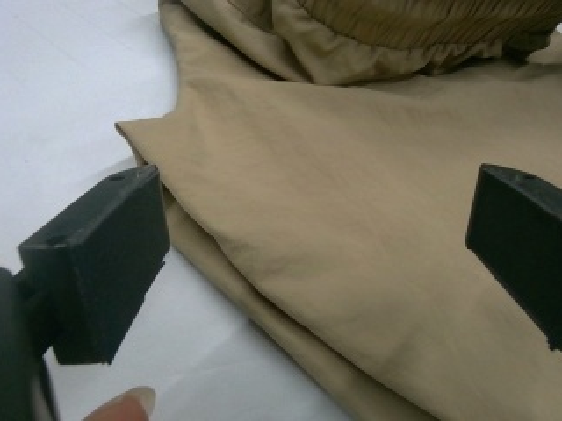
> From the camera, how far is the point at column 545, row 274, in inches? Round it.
3 in
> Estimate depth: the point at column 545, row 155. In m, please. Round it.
0.21 m
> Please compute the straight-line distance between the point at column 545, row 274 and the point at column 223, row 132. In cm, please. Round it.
14 cm
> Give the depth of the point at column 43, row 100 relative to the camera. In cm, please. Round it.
19 cm
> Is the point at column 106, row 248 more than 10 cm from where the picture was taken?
No
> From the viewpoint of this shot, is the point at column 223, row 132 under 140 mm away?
No
